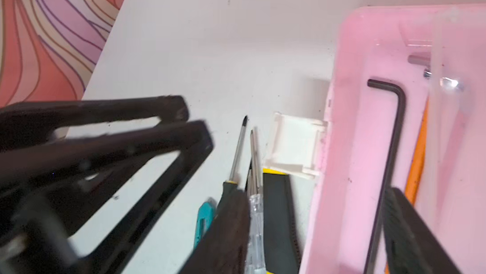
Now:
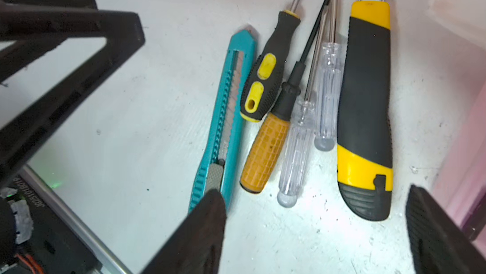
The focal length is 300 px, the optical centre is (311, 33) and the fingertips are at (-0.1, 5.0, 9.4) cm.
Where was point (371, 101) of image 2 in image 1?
[281, 230]
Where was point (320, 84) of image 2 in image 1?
[252, 227]
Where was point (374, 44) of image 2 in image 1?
[277, 187]
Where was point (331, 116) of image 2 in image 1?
[260, 249]
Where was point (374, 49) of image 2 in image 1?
[278, 191]
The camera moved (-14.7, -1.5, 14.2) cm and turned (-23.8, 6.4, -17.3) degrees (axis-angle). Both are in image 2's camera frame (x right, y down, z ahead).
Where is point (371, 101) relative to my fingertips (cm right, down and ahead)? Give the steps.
In image 1: (281, 230)
Lens distortion: small
Without the rotation = (281, 230) rotated by (23.8, -6.4, 17.3) degrees = (221, 68)
Shift in x = 221 - 371 = -150 px
Pixels from centre = 221 - 311 = -90 px
Depth = (focal length * move right - pixels from centre * move ahead) / shift = (300 * (-14.7) - (-90) * 14.2) / (-150) = (-4410 - (-1278)) / (-150) = -3132 / (-150) = 20.9 cm
Right of the camera ~ 4.2 cm
Down from the camera ~ 4.5 cm
Offset = (right, down, depth) - fingertips = (4.2, 4.5, 20.9) - (-0.1, 5.0, 9.4) = (4.3, -0.5, 11.5) cm
Between the fingers? no
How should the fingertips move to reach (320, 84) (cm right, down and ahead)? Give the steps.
In image 1: (252, 227)
Lens distortion: small
Without the rotation = (252, 227) rotated by (23.8, -6.4, 17.3) degrees = (195, 59)
Shift in x = 195 - 320 = -125 px
Pixels from centre = 195 - 311 = -116 px
Depth = (focal length * move right - pixels from centre * move ahead) / shift = (300 * (-14.7) - (-116) * 14.2) / (-125) = (-4410 - (-1647.2)) / (-125) = -2762.8 / (-125) = 22.1 cm
Right of the camera ~ 0.7 cm
Down from the camera ~ 3.5 cm
Offset = (right, down, depth) - fingertips = (0.7, 3.5, 22.1) - (-0.1, 5.0, 9.4) = (0.8, -1.5, 12.7) cm
Between the fingers? no
